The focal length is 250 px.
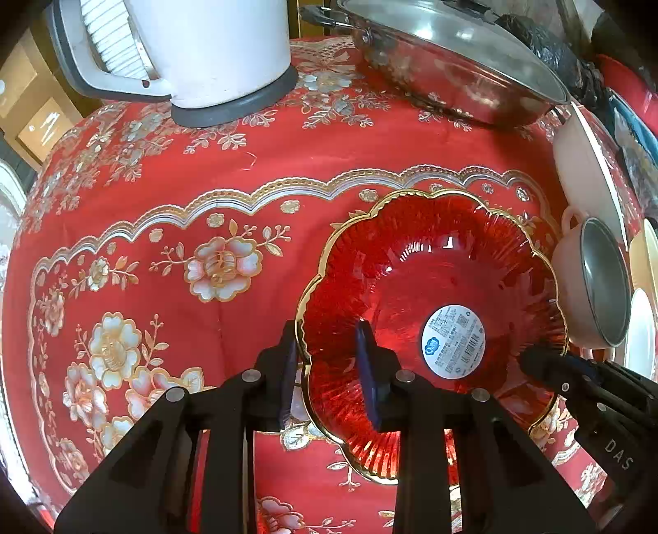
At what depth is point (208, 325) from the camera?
0.434 feet

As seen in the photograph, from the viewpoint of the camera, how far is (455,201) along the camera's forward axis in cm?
12.5

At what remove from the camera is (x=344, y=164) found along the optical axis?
6.55 inches

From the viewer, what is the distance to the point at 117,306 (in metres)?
0.13

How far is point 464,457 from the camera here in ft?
0.17

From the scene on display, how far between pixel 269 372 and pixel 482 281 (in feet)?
0.43

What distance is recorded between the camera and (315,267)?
5.63 inches

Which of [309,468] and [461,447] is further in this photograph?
[309,468]

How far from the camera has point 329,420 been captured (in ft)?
0.31

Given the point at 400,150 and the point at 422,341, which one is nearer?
the point at 422,341

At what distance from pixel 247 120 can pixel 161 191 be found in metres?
0.09

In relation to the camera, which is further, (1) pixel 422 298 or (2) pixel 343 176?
(2) pixel 343 176

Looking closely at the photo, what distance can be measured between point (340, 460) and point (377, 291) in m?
0.10

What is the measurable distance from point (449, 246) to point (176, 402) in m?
0.15

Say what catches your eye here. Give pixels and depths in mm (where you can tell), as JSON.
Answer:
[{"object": "red tablecloth", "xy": [164, 185], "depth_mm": 164}, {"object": "white kettle", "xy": [205, 49]}, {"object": "round white sticker", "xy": [452, 341], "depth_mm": 127}, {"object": "red glass plate", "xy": [432, 287]}]

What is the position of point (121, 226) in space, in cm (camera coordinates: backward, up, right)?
(-15.4, 3.4, -16.4)

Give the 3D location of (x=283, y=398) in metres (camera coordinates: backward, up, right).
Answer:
(-0.073, -0.041, -0.013)

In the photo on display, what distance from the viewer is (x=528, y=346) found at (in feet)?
0.37
